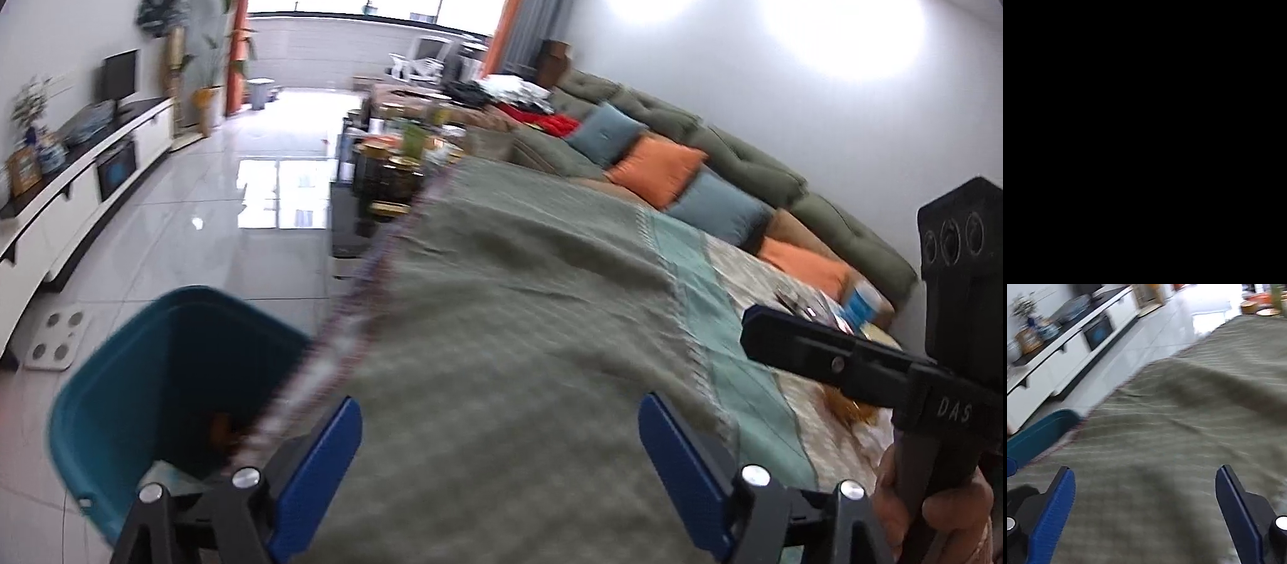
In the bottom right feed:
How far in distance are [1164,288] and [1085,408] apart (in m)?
2.125

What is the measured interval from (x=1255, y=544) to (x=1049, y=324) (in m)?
2.192

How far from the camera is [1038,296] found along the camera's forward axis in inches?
78.50

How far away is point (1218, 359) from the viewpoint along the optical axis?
308 millimetres

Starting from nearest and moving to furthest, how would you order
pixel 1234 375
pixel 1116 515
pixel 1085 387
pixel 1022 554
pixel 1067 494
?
pixel 1022 554
pixel 1067 494
pixel 1116 515
pixel 1234 375
pixel 1085 387

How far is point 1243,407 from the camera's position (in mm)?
239

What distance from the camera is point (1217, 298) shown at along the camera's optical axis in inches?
106.68

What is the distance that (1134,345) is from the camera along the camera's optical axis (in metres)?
2.339

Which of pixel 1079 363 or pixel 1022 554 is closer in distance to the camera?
pixel 1022 554

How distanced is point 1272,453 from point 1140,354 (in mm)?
2039

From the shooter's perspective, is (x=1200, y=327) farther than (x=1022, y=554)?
Yes

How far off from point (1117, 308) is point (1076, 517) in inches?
101.01

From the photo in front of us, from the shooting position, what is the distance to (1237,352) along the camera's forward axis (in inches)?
12.23

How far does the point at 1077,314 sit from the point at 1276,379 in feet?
7.508

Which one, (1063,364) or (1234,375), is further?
(1063,364)

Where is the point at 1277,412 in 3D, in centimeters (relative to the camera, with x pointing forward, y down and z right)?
(21.6, -0.8, 11.5)

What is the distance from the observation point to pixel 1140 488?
0.205 meters

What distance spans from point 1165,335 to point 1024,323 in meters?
1.240

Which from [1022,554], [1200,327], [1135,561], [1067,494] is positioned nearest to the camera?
[1022,554]

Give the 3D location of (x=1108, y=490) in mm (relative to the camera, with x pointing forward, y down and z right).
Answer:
(214, 55, -31)

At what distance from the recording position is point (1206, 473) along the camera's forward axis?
0.199 m

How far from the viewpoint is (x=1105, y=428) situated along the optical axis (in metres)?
0.272

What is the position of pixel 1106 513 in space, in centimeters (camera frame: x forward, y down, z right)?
(20.1, 7.1, -3.1)
